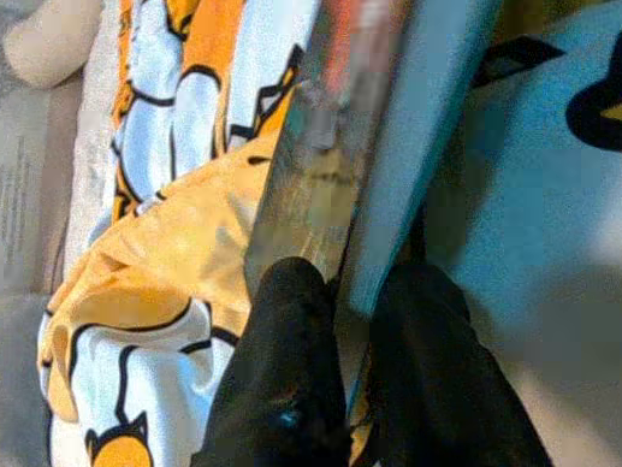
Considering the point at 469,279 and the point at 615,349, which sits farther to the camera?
the point at 469,279

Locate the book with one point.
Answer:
(372,101)

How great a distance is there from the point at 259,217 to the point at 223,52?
19.4cm

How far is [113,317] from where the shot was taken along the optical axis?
0.28 m

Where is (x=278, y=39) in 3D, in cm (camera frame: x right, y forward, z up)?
(-1.7, 25.1, 10.0)

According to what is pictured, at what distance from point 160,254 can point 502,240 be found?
0.703 ft

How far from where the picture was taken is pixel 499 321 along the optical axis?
101 millimetres

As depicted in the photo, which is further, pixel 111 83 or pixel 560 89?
pixel 111 83

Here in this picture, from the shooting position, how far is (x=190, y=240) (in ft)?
0.83

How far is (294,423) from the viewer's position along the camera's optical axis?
60mm

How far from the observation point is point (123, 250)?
312 mm

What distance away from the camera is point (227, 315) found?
0.24m

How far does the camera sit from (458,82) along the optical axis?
7.9 centimetres

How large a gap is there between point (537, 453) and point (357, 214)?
4.7cm

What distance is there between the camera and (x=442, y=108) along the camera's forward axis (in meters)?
0.08

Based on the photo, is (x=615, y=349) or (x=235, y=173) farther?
(x=235, y=173)

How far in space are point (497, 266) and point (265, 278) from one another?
0.169 ft

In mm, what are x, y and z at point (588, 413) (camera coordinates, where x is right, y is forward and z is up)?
(51, 88, -33)
